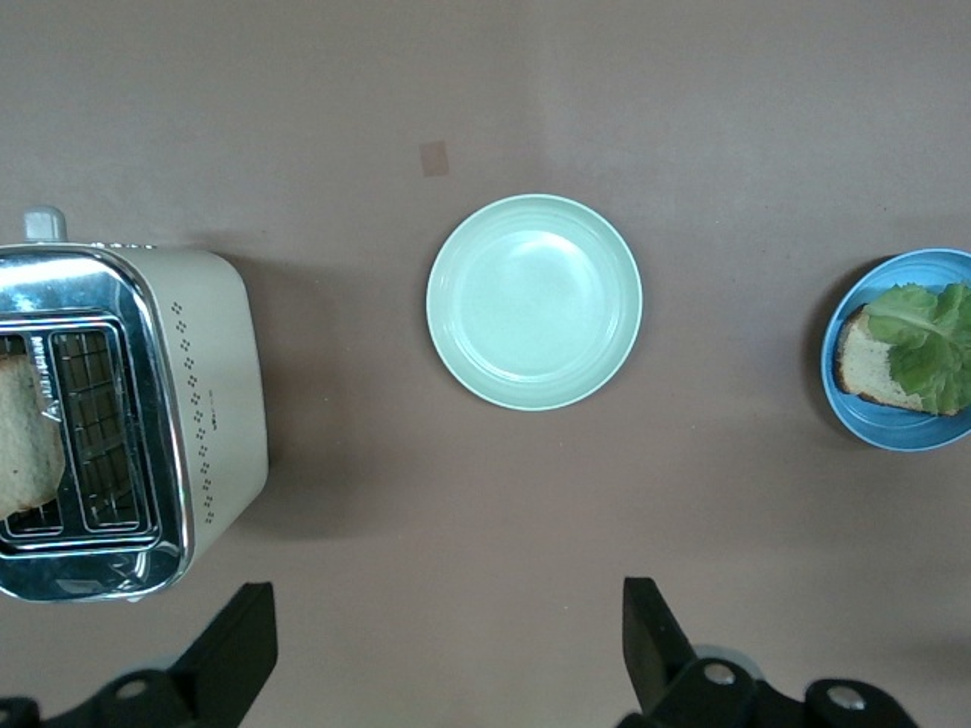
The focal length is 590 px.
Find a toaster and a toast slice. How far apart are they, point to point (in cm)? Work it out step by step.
Toaster: pixel (137, 337), depth ≈ 37.9 cm
Toast slice: pixel (32, 451), depth ≈ 38.8 cm
Difference in the image plane ≈ 10.6 cm
Depth difference = 38.8 - 37.9 = 0.9 cm
Distance = √(difference in the image plane² + depth difference²) = √(10.6² + 0.9²) = 10.6 cm
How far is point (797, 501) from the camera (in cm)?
61.0
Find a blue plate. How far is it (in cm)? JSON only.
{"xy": [891, 428], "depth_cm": 58.5}
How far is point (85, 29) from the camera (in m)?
0.508
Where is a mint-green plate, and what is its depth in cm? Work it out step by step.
Pixel: (534, 284)
Edges: (534, 194), (534, 410)
Span in pixels = 410 - 194 = 216 px
Physical span ≈ 20.0 cm
Distance from the camera = focal length · physical span / span in pixels = 590 · 20.0 / 216 = 54.6 cm
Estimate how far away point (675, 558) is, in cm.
61.8
